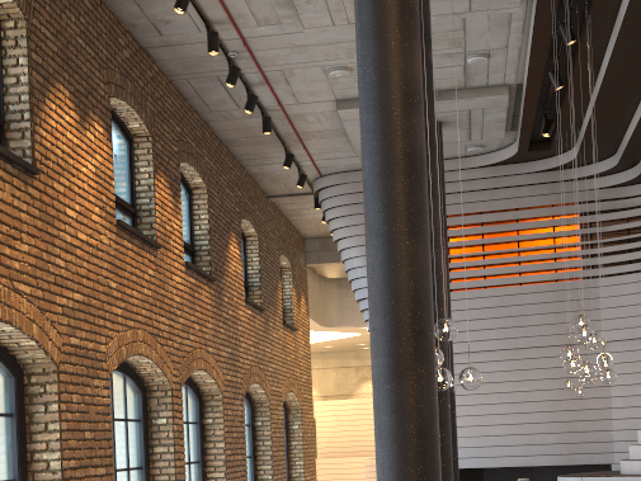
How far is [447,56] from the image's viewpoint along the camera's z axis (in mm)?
14347

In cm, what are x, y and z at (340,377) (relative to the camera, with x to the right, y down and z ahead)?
(74, 492, 4016)

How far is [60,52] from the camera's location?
10581mm

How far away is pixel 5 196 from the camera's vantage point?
29.4 feet

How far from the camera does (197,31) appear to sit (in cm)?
1307

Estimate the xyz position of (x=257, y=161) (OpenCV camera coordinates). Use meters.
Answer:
(-1.05, -1.27, 18.91)

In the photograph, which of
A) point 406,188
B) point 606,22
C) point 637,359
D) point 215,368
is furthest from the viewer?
point 637,359

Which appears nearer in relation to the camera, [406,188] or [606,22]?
[406,188]

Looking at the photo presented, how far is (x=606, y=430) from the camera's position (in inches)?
779

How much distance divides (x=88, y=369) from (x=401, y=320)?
16.3 feet

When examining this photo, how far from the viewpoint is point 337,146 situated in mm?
18237

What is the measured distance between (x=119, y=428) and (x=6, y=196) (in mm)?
4255

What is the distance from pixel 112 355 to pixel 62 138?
7.37 ft

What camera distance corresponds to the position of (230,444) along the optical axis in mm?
16389

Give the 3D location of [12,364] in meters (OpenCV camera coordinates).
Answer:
(-2.65, 1.06, 9.50)

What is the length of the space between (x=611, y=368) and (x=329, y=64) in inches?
207

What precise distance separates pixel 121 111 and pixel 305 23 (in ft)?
7.42

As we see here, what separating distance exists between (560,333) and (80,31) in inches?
401

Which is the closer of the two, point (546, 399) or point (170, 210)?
point (170, 210)

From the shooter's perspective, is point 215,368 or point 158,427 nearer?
point 158,427

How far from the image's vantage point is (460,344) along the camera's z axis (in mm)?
19114

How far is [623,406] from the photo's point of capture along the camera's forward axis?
1788 cm

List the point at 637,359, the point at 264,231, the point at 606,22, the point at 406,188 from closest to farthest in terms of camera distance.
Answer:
the point at 406,188 → the point at 606,22 → the point at 637,359 → the point at 264,231
